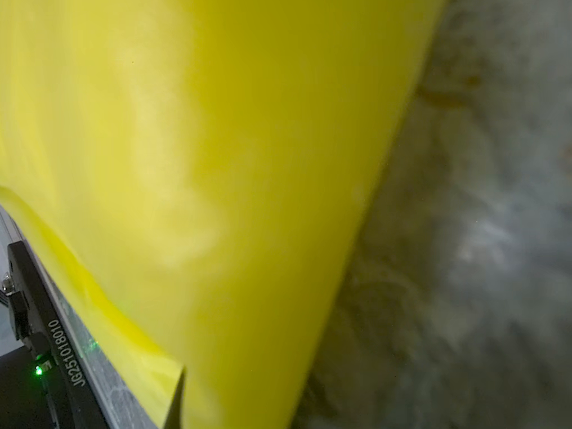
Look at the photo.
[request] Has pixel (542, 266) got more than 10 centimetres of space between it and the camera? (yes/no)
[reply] no
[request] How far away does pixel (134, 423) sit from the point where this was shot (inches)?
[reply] 6.0 inches
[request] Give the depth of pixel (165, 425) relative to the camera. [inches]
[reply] 2.9 inches
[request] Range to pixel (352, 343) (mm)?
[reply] 67 millimetres
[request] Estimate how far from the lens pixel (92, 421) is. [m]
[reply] 0.174 metres
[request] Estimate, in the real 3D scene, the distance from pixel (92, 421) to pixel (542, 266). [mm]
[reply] 193 millimetres
